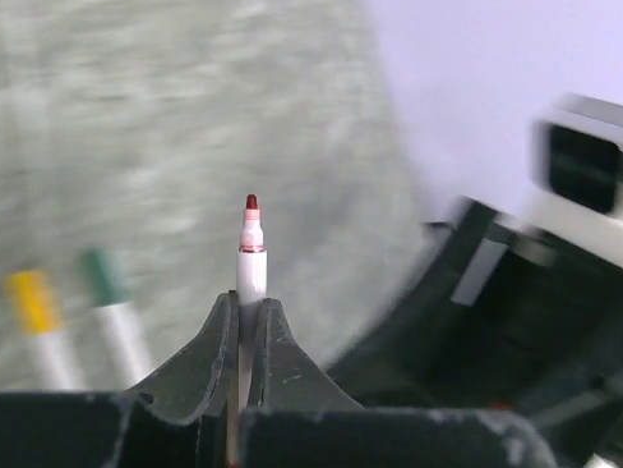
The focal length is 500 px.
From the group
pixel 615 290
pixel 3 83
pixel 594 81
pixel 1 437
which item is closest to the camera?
pixel 1 437

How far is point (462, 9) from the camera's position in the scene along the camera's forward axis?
22.33 inches

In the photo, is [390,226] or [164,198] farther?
[390,226]

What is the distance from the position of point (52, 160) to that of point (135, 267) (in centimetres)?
7.4

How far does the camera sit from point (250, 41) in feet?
1.283

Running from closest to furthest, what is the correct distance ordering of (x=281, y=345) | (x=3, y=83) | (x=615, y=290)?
1. (x=281, y=345)
2. (x=615, y=290)
3. (x=3, y=83)

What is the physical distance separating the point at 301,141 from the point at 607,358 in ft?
0.978

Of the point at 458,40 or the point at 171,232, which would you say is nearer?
the point at 171,232

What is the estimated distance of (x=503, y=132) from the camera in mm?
609

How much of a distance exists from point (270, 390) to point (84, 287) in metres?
0.210

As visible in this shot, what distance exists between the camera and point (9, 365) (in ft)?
0.726

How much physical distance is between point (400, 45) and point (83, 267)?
489 mm

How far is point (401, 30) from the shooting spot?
0.606m

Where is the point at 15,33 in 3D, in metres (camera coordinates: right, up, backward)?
(-0.147, 0.099, -0.239)

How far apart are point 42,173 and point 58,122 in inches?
1.16

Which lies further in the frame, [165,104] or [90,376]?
[165,104]

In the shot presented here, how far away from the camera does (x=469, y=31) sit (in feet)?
1.886

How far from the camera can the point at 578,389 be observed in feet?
0.632

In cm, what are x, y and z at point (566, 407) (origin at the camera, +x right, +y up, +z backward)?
(9.5, -6.5, -19.1)

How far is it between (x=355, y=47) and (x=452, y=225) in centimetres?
34.4

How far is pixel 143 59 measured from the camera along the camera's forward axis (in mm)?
303

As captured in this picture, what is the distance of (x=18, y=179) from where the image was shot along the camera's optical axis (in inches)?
9.17

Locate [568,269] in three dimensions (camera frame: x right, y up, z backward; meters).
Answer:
(0.111, -0.015, -0.223)
